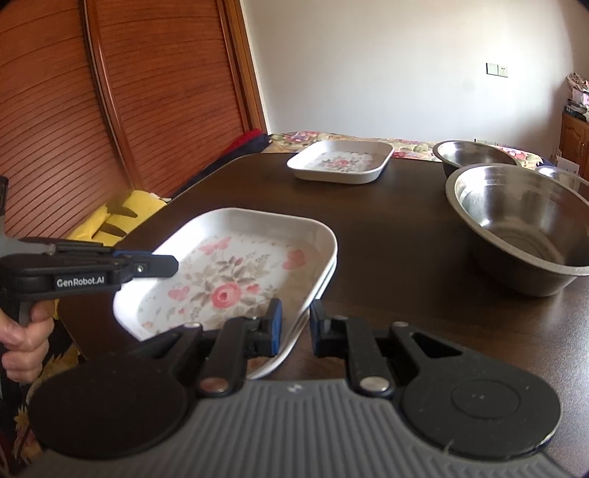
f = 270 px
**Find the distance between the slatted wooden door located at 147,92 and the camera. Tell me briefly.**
The depth is 770 millimeters.

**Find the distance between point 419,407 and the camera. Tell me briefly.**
The depth is 47 millimeters.

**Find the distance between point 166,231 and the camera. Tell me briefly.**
The depth is 345 millimeters.

